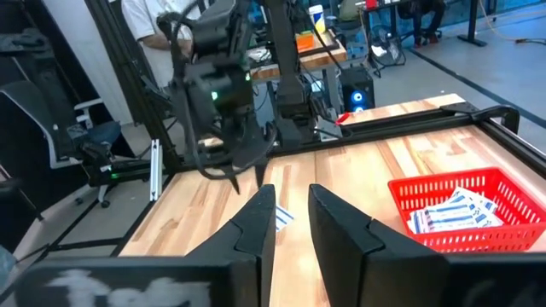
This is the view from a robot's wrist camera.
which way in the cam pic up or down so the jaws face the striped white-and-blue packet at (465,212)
down
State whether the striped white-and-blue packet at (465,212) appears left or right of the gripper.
right
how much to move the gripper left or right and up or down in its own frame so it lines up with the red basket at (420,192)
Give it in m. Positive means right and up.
(0.215, -0.149)
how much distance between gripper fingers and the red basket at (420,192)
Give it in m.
0.380
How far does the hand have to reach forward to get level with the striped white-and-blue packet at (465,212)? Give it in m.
0.218
